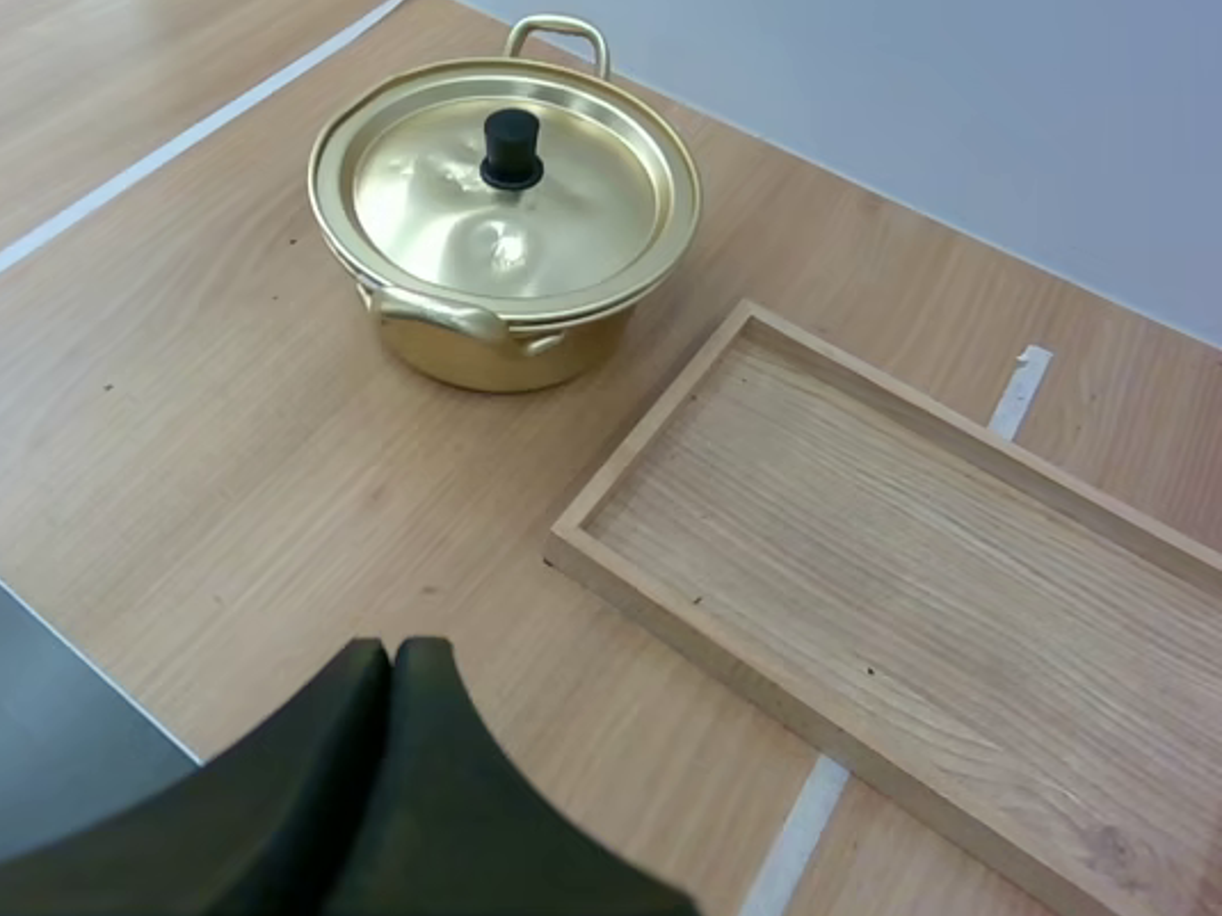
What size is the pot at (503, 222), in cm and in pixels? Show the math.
Actual size ≈ 16.7 cm
Edge pixels: (432, 64), (600, 360)
Size in the image = √((600 − 432)² + (360 − 64)²) = 340 px
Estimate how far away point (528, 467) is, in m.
0.390
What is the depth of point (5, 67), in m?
0.538
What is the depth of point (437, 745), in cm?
8.5
